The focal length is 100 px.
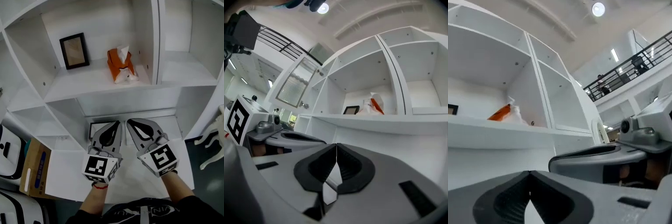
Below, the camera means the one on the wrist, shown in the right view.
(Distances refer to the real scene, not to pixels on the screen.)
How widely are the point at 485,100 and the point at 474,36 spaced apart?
0.266m

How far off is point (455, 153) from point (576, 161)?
14.91 inches

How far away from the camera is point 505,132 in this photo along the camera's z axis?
0.167 metres

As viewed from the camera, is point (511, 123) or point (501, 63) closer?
point (511, 123)

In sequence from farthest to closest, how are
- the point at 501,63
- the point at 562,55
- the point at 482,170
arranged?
the point at 562,55
the point at 501,63
the point at 482,170

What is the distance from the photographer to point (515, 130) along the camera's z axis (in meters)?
0.172

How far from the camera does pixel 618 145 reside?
128mm

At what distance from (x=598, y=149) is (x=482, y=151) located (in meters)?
0.375

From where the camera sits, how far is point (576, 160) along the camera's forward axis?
98 millimetres

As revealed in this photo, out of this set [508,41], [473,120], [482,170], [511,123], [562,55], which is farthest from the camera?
[562,55]

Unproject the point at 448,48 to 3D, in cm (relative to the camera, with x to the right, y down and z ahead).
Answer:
(-35.4, -24.7, 17.0)

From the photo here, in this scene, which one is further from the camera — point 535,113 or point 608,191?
point 535,113

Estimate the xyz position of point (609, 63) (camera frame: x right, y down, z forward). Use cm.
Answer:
(251.2, -236.6, 476.4)

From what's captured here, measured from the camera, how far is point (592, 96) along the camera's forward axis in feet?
14.067

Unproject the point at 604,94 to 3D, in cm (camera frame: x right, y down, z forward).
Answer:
(177.3, -69.4, 406.0)

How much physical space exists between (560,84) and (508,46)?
1.129 ft

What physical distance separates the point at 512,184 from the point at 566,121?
0.507 meters

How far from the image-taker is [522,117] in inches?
12.96

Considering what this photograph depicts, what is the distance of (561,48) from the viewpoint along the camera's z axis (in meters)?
3.977

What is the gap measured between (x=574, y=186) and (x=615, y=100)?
401.0cm

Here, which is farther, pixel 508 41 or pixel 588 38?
pixel 588 38

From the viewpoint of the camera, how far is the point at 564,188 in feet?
0.206

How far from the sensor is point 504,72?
1.240 ft
